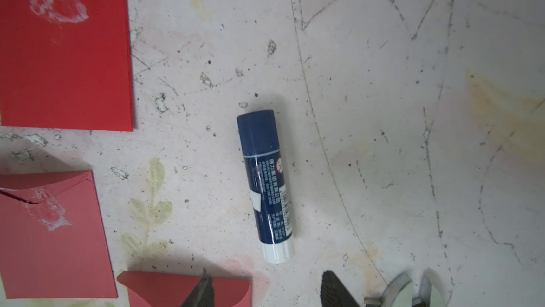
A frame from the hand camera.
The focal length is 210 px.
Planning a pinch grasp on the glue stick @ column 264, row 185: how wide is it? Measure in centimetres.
My estimate is 2.4cm.

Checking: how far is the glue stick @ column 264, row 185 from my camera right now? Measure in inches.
About 5.5in.

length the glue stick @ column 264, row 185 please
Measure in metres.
Best guess, 0.097m.

